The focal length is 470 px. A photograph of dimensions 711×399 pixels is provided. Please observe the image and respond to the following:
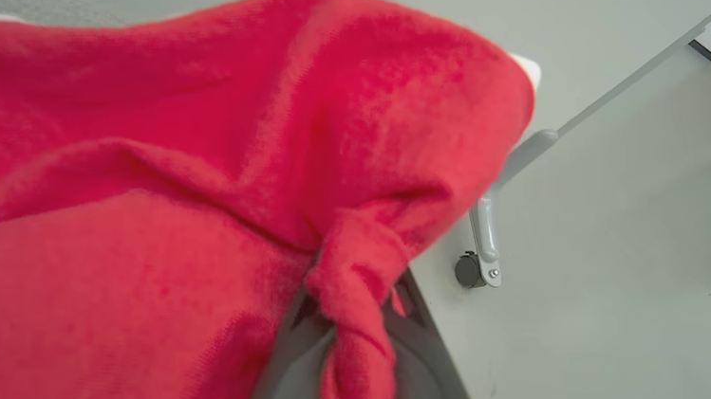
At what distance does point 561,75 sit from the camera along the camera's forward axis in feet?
2.220

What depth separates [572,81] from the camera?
27.05 inches

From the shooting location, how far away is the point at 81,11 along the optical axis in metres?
0.254

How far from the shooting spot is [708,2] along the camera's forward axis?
59.0 centimetres

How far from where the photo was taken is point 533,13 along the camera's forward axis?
0.593m

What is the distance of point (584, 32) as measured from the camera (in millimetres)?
618

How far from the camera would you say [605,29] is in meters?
0.618
